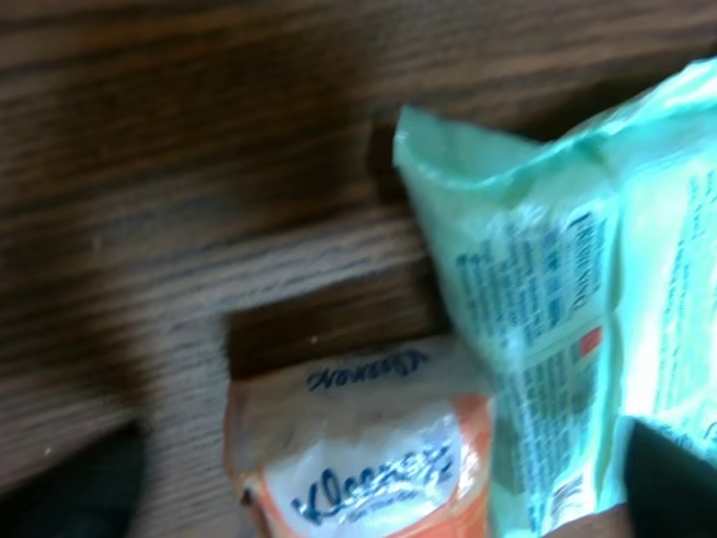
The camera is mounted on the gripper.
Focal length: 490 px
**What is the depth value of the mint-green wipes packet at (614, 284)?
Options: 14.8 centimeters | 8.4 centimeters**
8.4 centimeters

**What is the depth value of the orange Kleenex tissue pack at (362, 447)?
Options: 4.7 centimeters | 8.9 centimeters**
8.9 centimeters

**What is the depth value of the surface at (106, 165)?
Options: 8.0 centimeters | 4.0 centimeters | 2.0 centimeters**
8.0 centimeters

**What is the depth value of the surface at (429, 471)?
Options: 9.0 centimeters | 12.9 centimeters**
9.0 centimeters

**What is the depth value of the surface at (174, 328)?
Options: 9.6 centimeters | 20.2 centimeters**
9.6 centimeters

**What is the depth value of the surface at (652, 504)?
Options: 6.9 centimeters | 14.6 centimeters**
6.9 centimeters

